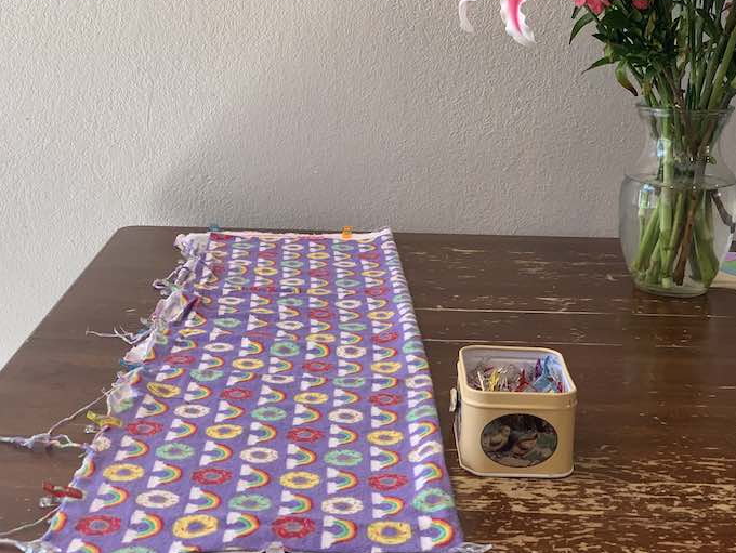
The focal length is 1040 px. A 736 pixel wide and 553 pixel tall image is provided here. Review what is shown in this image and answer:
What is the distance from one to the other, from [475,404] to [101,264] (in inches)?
28.3

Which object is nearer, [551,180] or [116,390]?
[116,390]

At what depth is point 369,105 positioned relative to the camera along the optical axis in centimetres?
163

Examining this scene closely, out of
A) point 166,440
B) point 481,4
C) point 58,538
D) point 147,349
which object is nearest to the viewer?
point 58,538

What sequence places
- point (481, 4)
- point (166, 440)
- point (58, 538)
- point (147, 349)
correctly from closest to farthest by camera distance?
point (58, 538) < point (166, 440) < point (147, 349) < point (481, 4)

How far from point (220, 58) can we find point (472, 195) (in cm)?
45

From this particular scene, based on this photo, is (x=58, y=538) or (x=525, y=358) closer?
(x=58, y=538)

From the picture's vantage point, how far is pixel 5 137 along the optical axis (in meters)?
1.65

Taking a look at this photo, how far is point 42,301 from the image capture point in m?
1.74

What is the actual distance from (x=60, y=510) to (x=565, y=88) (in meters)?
1.10

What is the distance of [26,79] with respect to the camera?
1619 millimetres

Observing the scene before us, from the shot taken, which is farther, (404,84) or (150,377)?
(404,84)

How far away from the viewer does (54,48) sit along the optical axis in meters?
1.60

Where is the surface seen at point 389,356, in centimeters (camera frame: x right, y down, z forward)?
(2, 9, 111)

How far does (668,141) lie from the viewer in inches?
49.4

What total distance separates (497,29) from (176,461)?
974 millimetres

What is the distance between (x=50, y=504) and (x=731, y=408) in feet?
2.09

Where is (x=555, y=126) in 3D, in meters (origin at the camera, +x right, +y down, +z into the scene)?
(0.29, -0.24, 1.64)

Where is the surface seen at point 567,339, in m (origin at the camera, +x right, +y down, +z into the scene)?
(0.23, 0.07, 1.19)

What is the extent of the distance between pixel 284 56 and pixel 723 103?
2.21ft

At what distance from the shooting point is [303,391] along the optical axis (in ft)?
3.34

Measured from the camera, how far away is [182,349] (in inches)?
44.0

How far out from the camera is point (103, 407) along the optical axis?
3.19 feet
